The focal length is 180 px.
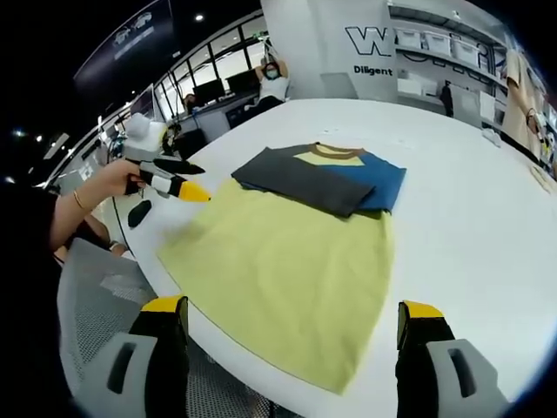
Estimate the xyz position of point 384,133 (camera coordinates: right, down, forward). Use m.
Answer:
(0.291, -0.256, 0.462)

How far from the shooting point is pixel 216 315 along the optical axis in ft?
0.64

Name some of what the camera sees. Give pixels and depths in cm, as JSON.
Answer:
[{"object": "brown collar", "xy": [335, 151], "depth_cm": 40.2}, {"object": "blue panel", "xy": [379, 178], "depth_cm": 30.5}, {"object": "dark grey sleeve panel", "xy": [300, 178], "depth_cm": 34.5}]

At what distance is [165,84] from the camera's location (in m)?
3.53

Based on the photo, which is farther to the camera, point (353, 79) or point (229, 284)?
point (353, 79)

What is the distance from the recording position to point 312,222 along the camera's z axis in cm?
27.0

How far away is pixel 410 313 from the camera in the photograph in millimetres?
73

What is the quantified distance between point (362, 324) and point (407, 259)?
10.3cm

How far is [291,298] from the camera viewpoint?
19.8 cm

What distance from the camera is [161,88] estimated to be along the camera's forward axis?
3657 millimetres

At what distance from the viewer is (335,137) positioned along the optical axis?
47.9cm

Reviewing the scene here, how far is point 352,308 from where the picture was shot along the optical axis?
174 mm

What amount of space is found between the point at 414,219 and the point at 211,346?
1.100ft

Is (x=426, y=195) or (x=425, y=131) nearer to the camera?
(x=426, y=195)

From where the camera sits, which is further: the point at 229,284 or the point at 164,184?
the point at 229,284

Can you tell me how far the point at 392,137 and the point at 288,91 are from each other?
2298mm

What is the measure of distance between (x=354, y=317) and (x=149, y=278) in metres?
0.34

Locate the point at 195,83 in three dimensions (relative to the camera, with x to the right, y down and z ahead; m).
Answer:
(-2.391, -3.459, 3.310)
